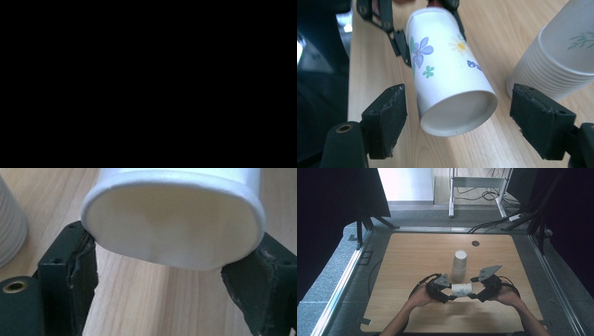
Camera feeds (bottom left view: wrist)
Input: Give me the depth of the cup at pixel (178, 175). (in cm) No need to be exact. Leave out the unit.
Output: 6
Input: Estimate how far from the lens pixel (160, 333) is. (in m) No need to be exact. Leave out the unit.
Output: 0.17
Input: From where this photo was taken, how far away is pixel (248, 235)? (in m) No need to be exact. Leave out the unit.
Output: 0.08
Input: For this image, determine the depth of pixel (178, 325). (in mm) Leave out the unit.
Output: 176
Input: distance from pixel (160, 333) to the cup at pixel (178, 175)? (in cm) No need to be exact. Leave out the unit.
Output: 13
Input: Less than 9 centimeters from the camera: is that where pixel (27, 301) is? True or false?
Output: true
